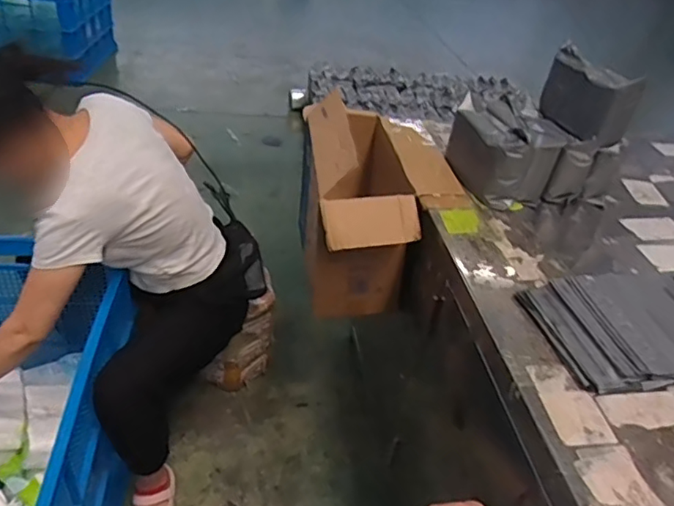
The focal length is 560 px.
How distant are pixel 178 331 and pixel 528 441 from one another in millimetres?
818

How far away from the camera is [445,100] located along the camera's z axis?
2572 millimetres

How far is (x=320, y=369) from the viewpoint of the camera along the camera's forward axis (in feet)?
5.825

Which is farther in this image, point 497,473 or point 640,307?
point 497,473

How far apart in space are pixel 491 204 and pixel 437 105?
1.591 metres

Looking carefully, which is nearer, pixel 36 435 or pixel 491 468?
pixel 491 468

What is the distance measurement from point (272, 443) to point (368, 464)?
10.77 inches

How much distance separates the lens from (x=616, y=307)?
86.1cm

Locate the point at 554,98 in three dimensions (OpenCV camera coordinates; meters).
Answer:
(0.460, -0.325, 1.167)

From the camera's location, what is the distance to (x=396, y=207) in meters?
1.096

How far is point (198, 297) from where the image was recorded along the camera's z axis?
1.323 metres

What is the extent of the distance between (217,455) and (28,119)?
96.0 centimetres

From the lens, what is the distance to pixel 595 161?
1.105 meters

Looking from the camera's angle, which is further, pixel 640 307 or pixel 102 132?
pixel 102 132

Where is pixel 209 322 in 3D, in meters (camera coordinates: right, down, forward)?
(-0.302, 0.165, 1.334)

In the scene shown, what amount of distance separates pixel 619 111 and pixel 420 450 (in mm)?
842

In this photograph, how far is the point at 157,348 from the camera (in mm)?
1238

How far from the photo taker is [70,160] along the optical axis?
1039mm

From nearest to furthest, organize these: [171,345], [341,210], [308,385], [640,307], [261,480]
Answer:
[640,307], [341,210], [171,345], [261,480], [308,385]

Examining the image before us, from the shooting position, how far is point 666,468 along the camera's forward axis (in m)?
0.668

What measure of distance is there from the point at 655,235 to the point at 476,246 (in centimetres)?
36.1

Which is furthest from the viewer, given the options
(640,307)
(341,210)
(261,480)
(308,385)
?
(308,385)

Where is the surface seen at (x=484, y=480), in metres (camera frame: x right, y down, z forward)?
(0.311, 0.479, 1.168)
